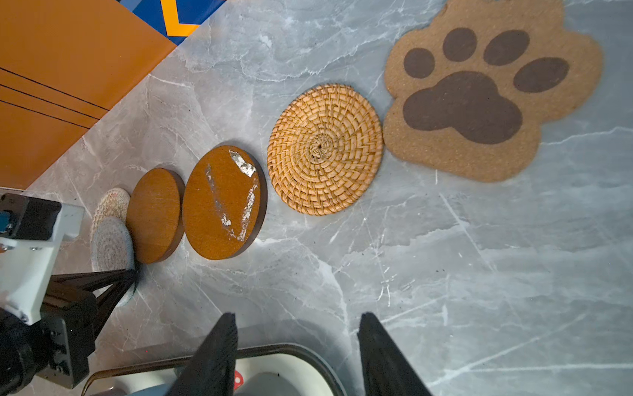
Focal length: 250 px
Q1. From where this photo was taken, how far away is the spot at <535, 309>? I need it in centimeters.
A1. Looks like 15.1 cm.

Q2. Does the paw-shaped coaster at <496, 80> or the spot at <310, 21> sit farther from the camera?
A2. The spot at <310, 21> is the more distant one.

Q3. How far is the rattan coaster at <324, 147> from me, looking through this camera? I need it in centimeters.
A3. Looks like 21.4 cm.

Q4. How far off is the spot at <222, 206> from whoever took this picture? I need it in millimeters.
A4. About 248 mm from the camera.

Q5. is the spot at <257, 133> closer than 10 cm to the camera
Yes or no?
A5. no

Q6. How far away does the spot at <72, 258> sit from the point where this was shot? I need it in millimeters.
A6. Close to 397 mm.

